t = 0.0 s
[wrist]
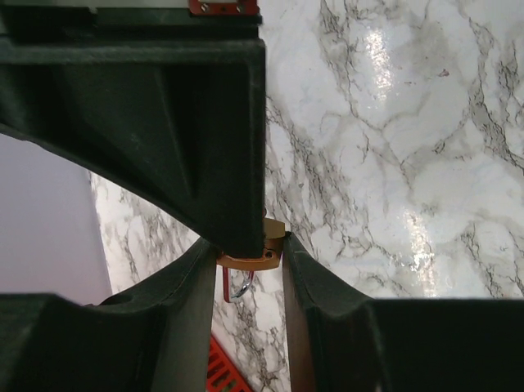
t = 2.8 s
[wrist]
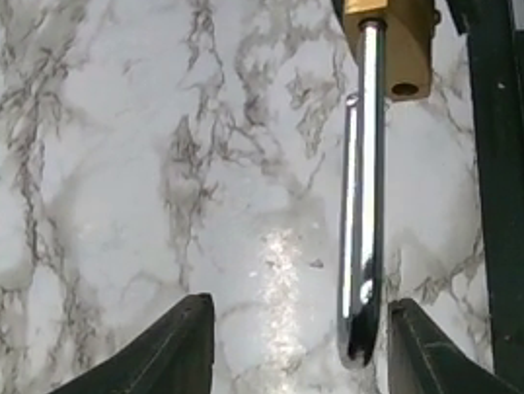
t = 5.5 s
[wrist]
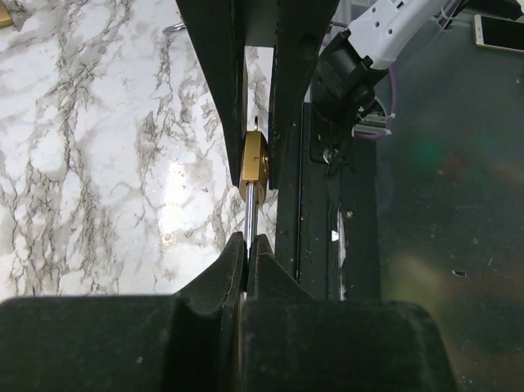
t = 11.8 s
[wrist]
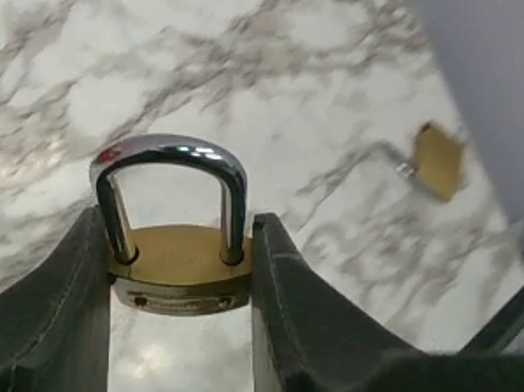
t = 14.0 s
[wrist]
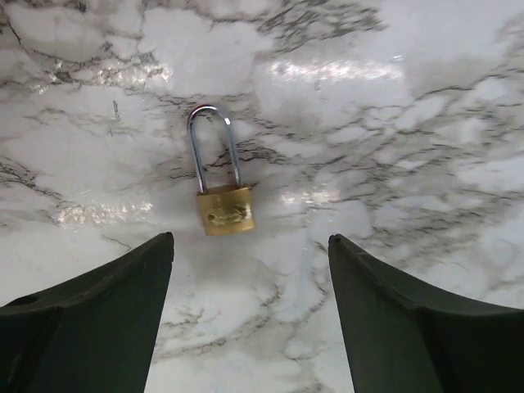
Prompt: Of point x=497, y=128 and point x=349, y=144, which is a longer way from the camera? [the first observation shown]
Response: point x=349, y=144

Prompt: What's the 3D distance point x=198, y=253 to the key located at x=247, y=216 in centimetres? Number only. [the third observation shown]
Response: 32.0

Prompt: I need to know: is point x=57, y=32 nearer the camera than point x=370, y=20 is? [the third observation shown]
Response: No.

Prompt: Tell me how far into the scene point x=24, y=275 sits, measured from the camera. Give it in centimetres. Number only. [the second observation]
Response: 53.1

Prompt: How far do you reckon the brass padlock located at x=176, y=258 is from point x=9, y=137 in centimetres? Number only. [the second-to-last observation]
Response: 35.7

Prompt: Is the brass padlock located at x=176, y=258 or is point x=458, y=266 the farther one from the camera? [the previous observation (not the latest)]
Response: point x=458, y=266

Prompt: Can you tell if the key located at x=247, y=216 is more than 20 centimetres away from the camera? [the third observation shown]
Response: No.

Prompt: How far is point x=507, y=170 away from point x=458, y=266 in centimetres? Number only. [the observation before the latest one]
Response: 15.7

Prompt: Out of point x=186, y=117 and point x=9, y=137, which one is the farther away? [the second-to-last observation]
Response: point x=186, y=117

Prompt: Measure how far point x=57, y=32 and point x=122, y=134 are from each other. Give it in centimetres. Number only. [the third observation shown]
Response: 21.3

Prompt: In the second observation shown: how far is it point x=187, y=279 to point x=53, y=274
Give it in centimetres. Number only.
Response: 9.4

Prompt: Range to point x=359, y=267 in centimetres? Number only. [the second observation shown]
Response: 11.1

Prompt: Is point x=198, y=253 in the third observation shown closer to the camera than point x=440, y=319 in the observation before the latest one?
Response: Yes.

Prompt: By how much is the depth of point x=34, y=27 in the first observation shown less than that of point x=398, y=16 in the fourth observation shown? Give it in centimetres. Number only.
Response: 64.3

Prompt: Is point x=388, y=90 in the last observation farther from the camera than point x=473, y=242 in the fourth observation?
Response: No.

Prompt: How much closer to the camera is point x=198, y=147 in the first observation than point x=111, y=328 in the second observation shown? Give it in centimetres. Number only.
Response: 41.8

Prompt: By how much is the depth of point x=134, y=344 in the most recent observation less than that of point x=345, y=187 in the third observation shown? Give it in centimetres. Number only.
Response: 40.4

